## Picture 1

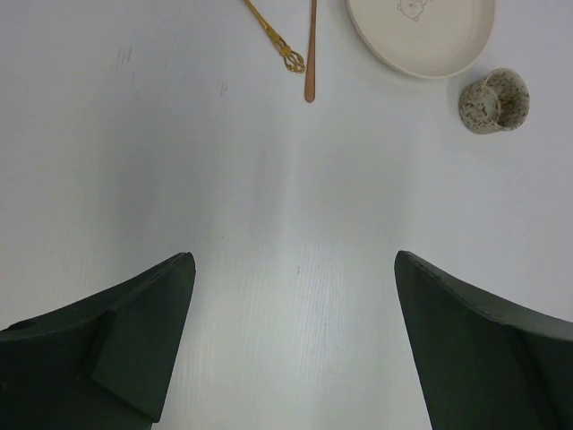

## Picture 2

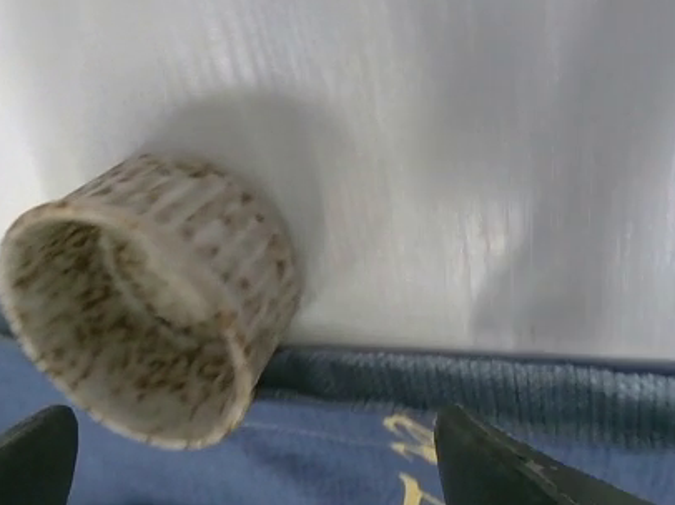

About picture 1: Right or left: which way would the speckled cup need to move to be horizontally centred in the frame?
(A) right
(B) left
B
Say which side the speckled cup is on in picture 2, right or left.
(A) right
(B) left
B
